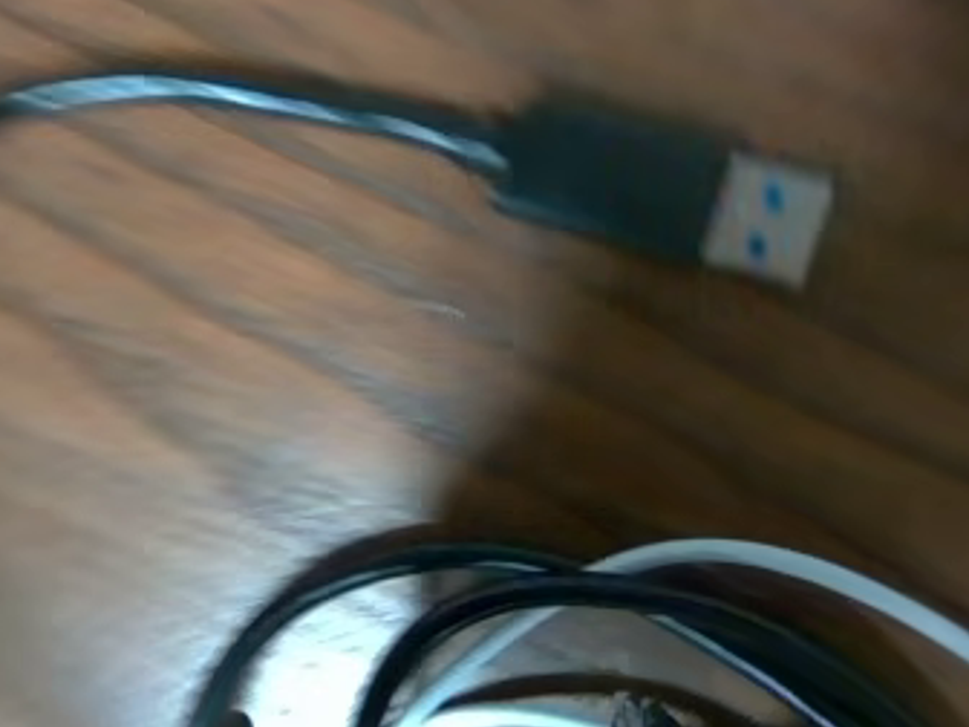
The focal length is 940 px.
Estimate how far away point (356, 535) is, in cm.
13.0
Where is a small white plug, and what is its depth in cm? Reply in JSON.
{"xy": [771, 217], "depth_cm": 11.6}
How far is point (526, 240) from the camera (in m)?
0.122
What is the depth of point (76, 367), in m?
0.136
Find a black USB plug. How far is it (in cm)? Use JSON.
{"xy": [641, 183], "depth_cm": 11.8}
